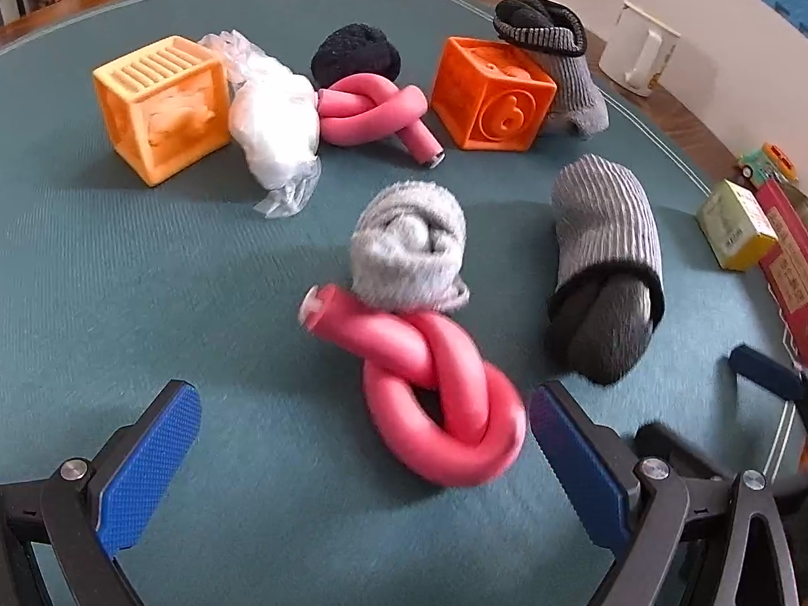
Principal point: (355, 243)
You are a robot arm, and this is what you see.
Along the camera axes (x right, y down, z forward), how far is the light grey rolled sock from the camera in each direction? Give signed values in cm.
Answer:
[1.2, -0.5, 11.0]
What are the camera-frame x, y, z coordinates of the knotted pink foam tube, in cm? The axes are x right, y down, z forward.
Answer:
[2.3, 4.0, 12.6]
camera frame is x right, y down, z forward. where is the black sock ball, in cm?
Answer:
[-0.4, -11.9, 20.6]
